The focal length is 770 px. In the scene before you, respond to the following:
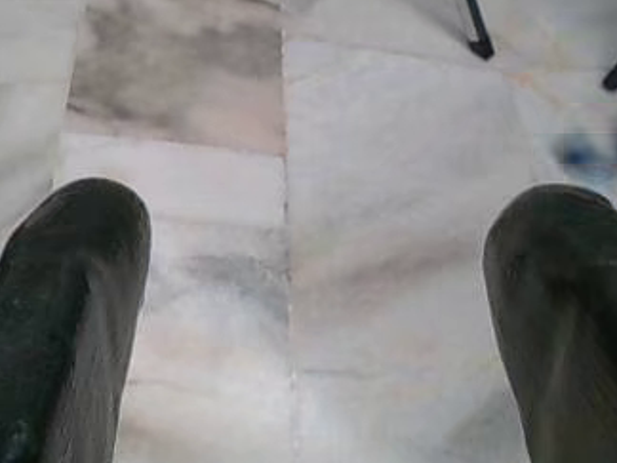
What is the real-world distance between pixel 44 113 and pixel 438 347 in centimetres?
59.8

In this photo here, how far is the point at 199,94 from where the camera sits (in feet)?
3.383

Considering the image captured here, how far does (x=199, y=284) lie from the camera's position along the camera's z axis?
0.885 metres

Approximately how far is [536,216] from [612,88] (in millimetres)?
1036

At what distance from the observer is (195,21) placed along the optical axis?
3.620ft

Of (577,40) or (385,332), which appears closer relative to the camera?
(385,332)

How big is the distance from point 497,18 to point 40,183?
2.258ft

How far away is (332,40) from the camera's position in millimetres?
1086

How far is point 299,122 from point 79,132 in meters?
0.295

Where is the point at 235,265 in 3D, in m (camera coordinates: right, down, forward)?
(-0.088, 0.041, 0.900)

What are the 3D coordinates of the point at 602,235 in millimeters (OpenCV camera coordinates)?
(32, 0, 86)

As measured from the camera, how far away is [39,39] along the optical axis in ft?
3.540

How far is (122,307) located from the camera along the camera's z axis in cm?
8.3

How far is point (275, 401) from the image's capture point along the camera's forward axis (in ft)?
2.699

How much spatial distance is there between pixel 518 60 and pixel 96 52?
601mm

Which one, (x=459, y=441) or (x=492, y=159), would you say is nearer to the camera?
(x=459, y=441)

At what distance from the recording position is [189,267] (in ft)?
2.941

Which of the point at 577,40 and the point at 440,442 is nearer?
the point at 440,442

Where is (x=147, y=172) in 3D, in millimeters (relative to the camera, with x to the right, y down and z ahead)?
(-207, -75, 961)

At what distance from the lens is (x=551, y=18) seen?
3.667 ft

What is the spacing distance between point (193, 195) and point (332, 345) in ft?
0.850
